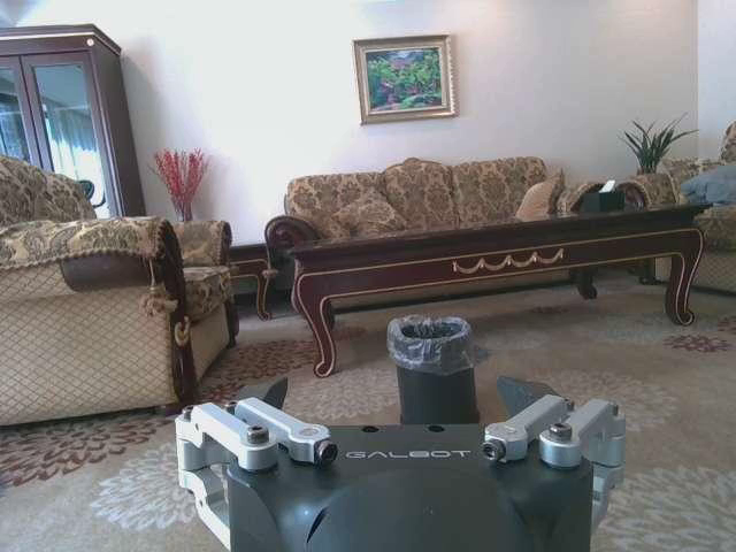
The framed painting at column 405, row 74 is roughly 31 inches across.
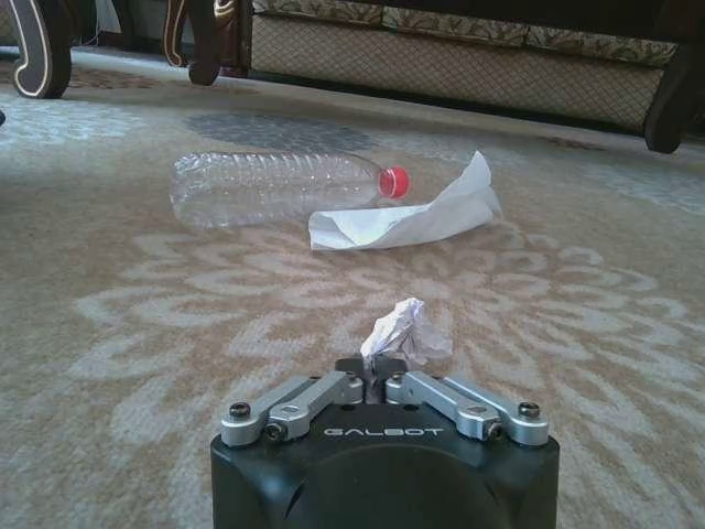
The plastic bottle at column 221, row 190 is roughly 2 inches across.
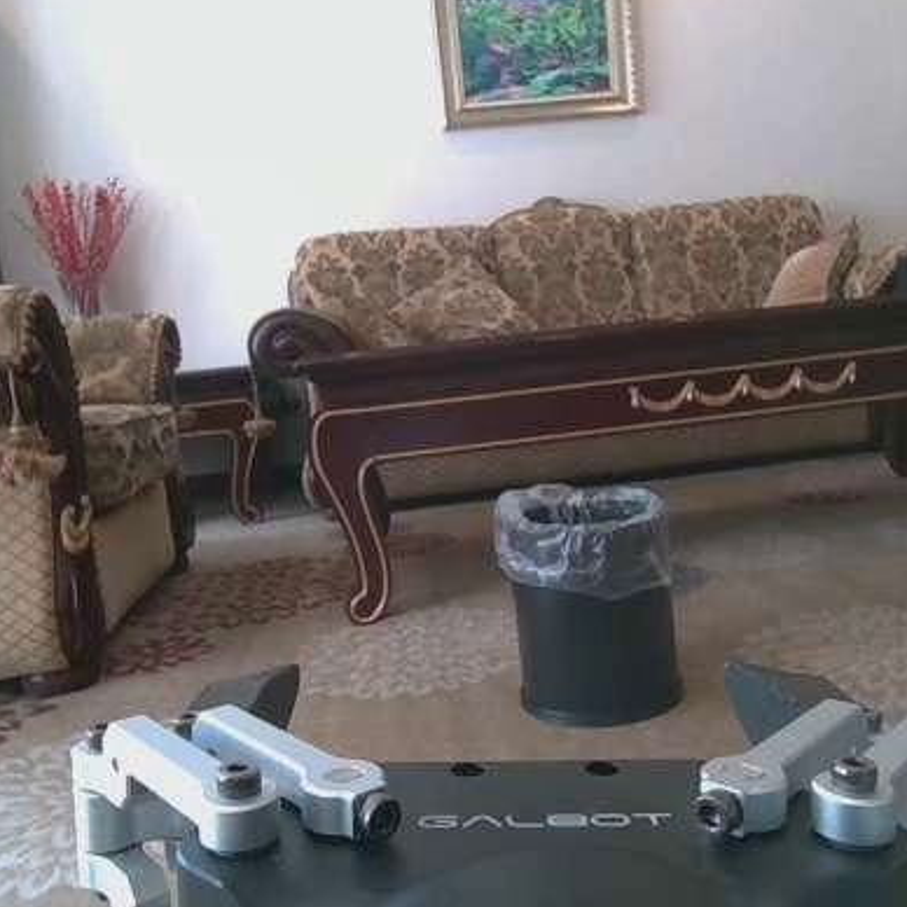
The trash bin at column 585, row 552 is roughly 8 inches across.
